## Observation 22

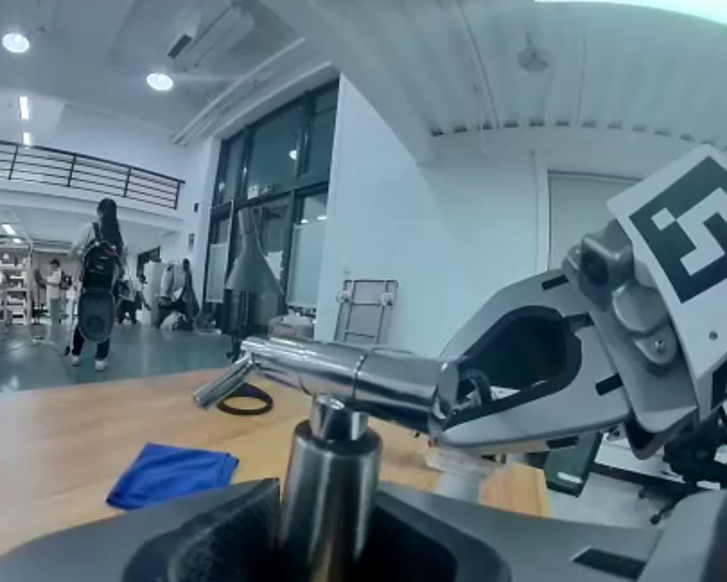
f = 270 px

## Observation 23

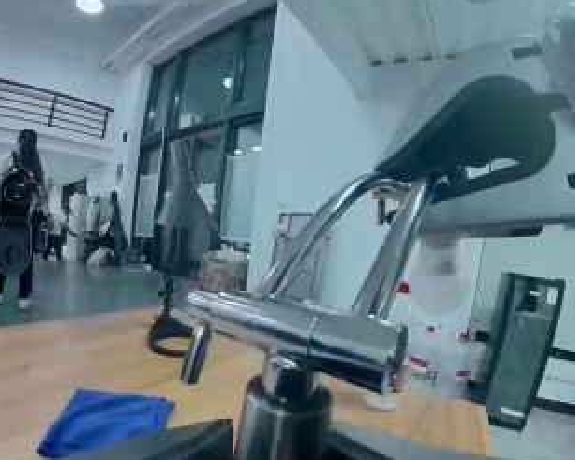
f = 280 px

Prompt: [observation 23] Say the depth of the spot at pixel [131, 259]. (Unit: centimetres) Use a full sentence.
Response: The spot at pixel [131, 259] lies at roughly 451 centimetres from the camera.

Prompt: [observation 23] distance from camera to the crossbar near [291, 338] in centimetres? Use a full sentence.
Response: The camera's distance to the crossbar near [291, 338] comes out to 7 centimetres.

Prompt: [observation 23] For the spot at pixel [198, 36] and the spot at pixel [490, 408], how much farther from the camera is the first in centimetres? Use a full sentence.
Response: The spot at pixel [198, 36] is more remote from the camera than the spot at pixel [490, 408] by 267 centimetres.

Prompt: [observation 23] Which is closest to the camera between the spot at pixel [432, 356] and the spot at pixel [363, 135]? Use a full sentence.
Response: Of the two, the spot at pixel [432, 356] and the spot at pixel [363, 135], the one nearest the camera is the spot at pixel [432, 356].

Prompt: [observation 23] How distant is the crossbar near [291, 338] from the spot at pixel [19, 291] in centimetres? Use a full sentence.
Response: The estimated distance from the crossbar near [291, 338] to the spot at pixel [19, 291] is 295 centimetres.

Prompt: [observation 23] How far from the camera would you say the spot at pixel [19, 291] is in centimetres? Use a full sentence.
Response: The camera's distance to the spot at pixel [19, 291] comes out to 180 centimetres.

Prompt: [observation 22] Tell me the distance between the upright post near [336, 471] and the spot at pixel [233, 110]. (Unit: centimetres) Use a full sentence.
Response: A string stretched from the upright post near [336, 471] to the spot at pixel [233, 110] would measure 581 centimetres.

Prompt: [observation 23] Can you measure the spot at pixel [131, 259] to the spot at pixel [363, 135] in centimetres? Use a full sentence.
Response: The spot at pixel [131, 259] and the spot at pixel [363, 135] are 417 centimetres apart.

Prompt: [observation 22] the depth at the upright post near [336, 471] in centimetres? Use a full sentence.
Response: Looking through the camera, the upright post near [336, 471] is about 6 centimetres away.

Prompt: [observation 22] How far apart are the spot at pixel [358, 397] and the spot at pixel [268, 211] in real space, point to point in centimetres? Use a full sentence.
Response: The Euclidean distance from the spot at pixel [358, 397] to the spot at pixel [268, 211] measures 469 centimetres.

